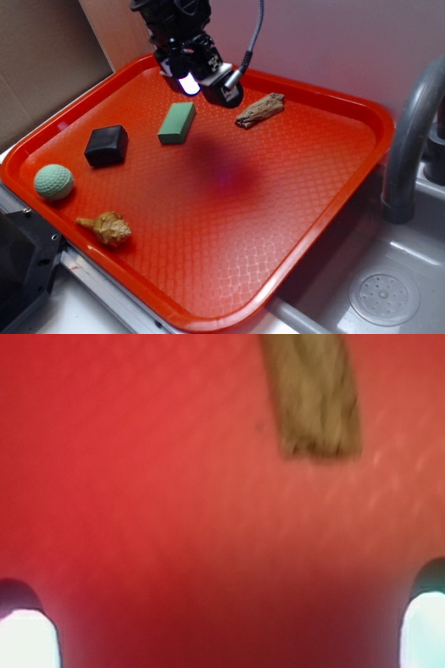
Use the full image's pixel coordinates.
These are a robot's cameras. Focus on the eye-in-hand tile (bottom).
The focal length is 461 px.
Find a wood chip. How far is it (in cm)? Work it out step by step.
Position in the image: (306, 359)
Endpoints: (265, 357), (345, 341)
Size in the image = sqrt((345 - 265)^2 + (357 - 341)^2) = 82 px
Physical size: about 2.4 cm
Distance from the camera = focal length * physical size / size in the image = 461 * 2.4 / 82 = 13.5 cm
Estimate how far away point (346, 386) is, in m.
0.129
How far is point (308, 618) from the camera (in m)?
0.129
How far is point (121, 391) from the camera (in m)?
0.152
